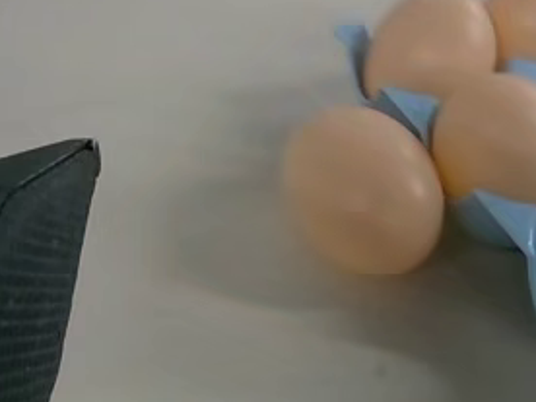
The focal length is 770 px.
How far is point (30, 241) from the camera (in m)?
0.08
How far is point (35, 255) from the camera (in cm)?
8.1
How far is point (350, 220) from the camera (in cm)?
17.8
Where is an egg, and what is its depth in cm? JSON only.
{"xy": [362, 185], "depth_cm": 18.0}
